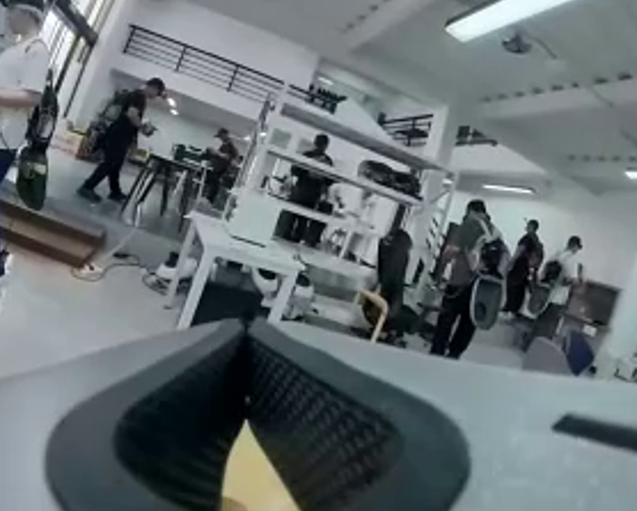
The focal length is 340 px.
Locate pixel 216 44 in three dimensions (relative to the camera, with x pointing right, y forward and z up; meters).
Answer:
(-1.470, 4.362, 3.145)

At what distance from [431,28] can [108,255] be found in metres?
3.659

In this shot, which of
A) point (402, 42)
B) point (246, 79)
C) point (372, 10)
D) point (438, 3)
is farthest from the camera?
point (246, 79)

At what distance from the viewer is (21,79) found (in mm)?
1224

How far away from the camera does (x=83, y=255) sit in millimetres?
2440

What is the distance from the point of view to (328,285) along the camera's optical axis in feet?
11.726

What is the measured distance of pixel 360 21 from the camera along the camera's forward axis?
113.02 inches

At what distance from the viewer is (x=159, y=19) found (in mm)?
3958

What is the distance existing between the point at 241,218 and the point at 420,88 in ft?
9.424

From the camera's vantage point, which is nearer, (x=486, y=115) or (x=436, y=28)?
(x=436, y=28)

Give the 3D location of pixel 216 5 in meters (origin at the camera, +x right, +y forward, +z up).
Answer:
(-0.938, 2.685, 2.432)

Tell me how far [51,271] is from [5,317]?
0.747 m

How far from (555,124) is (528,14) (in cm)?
262.7

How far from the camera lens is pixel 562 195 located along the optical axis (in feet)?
15.653

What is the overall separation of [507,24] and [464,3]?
0.646 m

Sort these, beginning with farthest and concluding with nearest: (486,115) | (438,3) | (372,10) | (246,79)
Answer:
1. (246,79)
2. (486,115)
3. (372,10)
4. (438,3)

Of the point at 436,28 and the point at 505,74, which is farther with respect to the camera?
the point at 505,74

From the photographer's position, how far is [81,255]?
242.1 cm

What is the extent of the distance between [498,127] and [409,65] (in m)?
1.469

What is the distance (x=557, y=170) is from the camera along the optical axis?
4457 mm

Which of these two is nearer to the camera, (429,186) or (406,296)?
(406,296)

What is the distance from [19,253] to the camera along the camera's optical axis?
2100 mm

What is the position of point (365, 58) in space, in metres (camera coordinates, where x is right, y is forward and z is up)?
(0.585, 3.354, 2.079)
